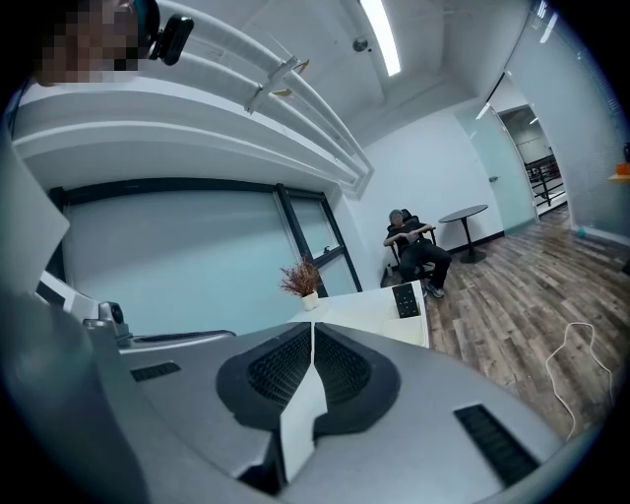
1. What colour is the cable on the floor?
White
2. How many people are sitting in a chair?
One
3. Who's closer to the camera, the spot at (x=339, y=250) or the spot @ (x=404, y=299)?
The spot @ (x=404, y=299).
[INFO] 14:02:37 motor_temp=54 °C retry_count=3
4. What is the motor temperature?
The motor temperature is 54 °C.
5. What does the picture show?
A fisheye view over a grey device in an office-like room, with a person sitting in a chair by a small round table, a glass door and a wood-look floor.
